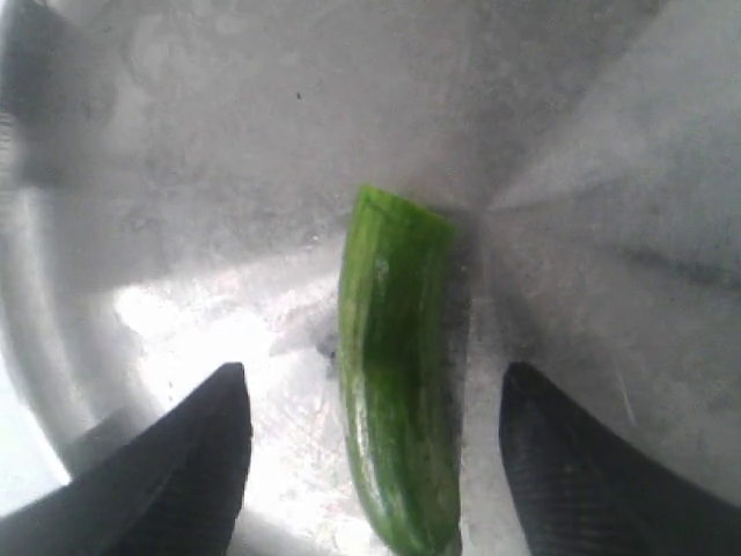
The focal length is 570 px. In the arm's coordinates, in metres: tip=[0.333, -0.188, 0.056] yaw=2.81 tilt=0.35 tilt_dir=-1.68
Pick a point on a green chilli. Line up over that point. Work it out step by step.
Green chilli: pixel (398, 371)
Where the gripper would land: (377, 399)
Offset right in the image: about 0.005 m
Offset up in the image: about 0.006 m
Image right, in the arm's axes = (cos(yaw), sin(yaw)) = (cos(2.81), sin(2.81)) = (-0.946, 0.326)
Image up, in the arm's axes = (-sin(yaw), cos(yaw)) = (-0.326, -0.946)
Move = offset right * image right + offset up * image up = 0.005 * (-0.946, 0.326) + 0.006 * (-0.326, -0.946) = (-0.007, -0.004) m
Target = tip + move = (0.333, -0.188) + (-0.007, -0.004) = (0.326, -0.192) m
Length of the move = sqrt((-0.007)^2 + (-0.004)^2) = 0.008 m
Lined up before the move (within 0.02 m)? 0.008 < 0.02, so yes
